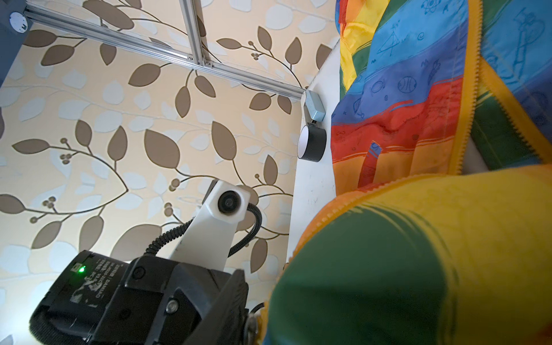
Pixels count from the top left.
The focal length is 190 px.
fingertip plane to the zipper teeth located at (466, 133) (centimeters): 10
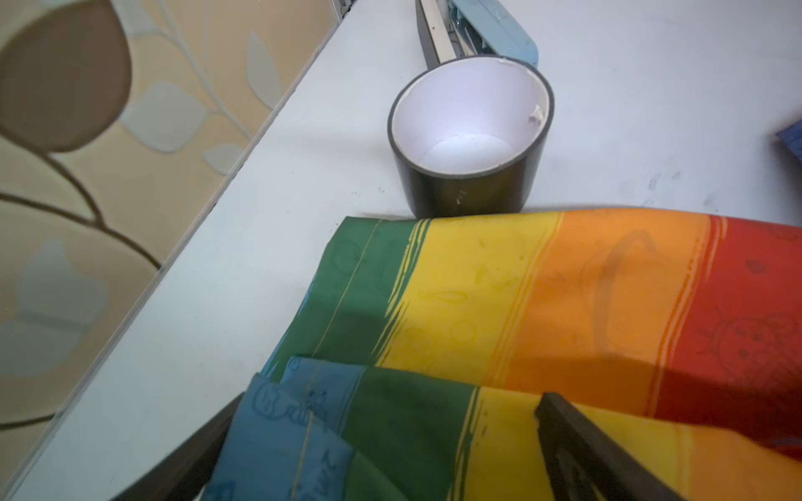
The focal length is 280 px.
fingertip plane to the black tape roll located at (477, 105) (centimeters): 14
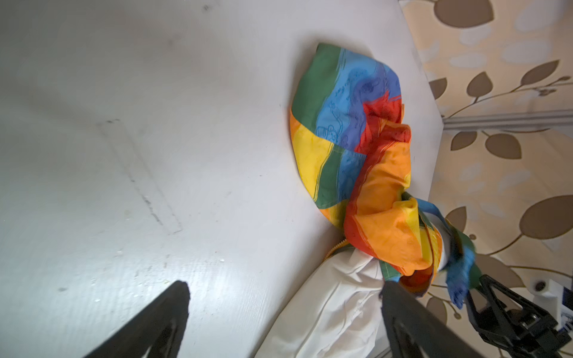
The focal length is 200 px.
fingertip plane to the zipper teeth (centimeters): 16
